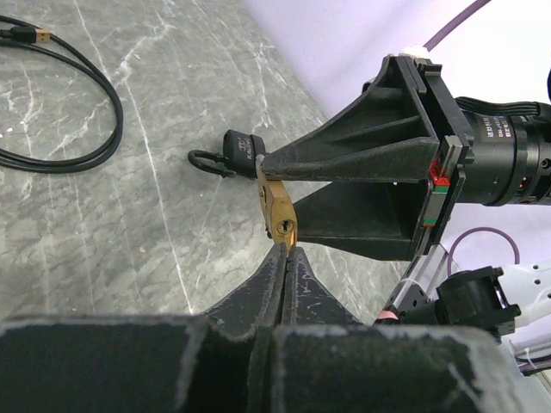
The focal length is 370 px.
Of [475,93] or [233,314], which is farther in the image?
[475,93]

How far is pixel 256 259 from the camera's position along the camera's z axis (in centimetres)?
41.5

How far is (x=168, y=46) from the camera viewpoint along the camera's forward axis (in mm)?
525

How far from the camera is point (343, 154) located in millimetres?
183

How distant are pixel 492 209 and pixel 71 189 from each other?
667 millimetres

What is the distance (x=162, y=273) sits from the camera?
1.117 ft

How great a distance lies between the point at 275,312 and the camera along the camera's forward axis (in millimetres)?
82

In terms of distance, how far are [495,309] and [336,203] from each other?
300 millimetres

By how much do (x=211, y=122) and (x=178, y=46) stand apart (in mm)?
139

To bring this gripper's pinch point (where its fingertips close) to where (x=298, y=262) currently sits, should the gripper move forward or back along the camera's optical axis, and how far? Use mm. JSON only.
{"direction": "back", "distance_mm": 30}

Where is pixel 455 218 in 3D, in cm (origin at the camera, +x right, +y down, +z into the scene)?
(35.4, 2.3, 70.5)

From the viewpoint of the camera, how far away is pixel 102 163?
0.363m

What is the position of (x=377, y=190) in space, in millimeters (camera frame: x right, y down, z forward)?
(63, -10, 223)

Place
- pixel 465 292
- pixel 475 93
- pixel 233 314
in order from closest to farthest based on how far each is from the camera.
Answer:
pixel 233 314
pixel 465 292
pixel 475 93

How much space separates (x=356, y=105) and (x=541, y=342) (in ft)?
2.341

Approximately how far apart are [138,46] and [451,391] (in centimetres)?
53.8

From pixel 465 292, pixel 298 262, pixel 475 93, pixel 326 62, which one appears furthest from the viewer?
pixel 326 62

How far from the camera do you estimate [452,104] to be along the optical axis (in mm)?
191

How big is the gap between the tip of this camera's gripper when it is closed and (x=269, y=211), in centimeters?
3.2

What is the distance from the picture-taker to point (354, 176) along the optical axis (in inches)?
6.79

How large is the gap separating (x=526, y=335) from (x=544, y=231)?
213 millimetres

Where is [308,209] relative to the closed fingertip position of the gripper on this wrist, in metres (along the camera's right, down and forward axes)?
(0.013, -0.017, 0.063)

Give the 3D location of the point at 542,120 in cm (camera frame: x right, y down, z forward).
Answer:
(14.7, -4.8, 19.2)

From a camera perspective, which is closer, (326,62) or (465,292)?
(465,292)

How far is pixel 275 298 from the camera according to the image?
9.1 centimetres

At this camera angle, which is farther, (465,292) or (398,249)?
(465,292)

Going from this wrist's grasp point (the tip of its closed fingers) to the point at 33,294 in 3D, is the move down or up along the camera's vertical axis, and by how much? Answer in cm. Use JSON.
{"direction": "down", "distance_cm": 4.4}
